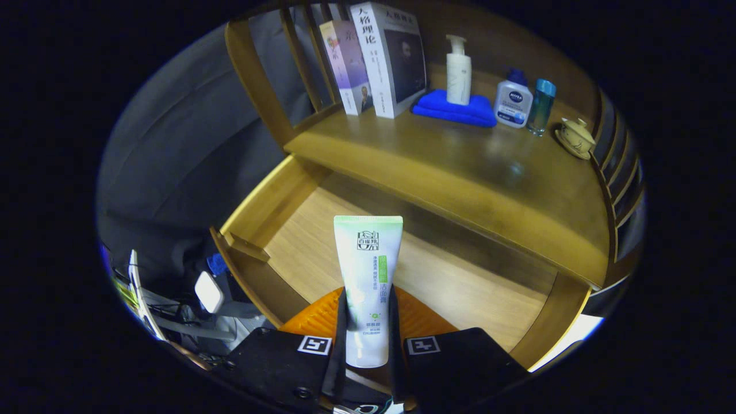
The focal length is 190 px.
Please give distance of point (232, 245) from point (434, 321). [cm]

about 28.2 cm

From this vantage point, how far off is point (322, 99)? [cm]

about 27.2 cm

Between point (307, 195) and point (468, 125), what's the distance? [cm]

about 31.8 cm

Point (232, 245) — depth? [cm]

about 22.2 cm

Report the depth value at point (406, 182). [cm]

about 18.2 cm

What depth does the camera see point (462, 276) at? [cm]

about 23.4 cm

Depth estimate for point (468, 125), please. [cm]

about 22.8 cm

